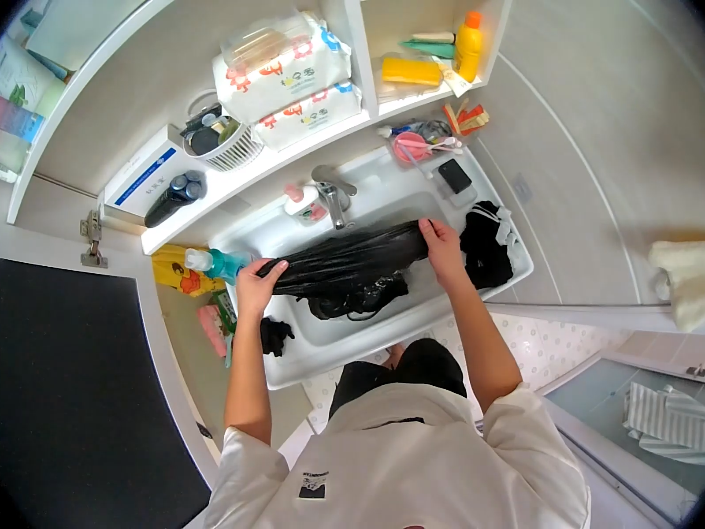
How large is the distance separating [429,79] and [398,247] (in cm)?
31.3

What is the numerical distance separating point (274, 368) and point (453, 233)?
1.885ft

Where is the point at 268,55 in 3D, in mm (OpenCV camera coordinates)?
(-91, -226, 221)

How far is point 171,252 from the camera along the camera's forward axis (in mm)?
652

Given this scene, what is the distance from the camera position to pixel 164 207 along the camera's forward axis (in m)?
0.394

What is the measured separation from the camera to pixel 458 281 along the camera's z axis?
423mm

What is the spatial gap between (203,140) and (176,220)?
171 mm

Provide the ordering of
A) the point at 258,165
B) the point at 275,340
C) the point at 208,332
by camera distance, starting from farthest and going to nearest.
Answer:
1. the point at 208,332
2. the point at 275,340
3. the point at 258,165

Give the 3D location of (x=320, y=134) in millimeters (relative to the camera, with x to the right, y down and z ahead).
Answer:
(-51, -204, 392)

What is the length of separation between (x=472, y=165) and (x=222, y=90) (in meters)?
0.642

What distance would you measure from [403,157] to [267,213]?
1.256 feet

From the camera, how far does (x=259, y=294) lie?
1.590 feet

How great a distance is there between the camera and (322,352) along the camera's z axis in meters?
0.696

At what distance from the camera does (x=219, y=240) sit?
725mm

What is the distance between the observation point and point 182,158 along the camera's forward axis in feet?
1.165

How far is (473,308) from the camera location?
0.417 meters

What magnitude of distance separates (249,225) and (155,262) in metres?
0.313

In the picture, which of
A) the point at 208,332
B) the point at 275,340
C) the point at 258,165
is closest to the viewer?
the point at 258,165

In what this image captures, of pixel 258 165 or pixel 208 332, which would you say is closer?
pixel 258 165

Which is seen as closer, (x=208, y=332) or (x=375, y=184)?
(x=375, y=184)

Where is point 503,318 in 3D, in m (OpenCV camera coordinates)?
(0.855, 0.312, 1.353)

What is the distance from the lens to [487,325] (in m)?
0.416
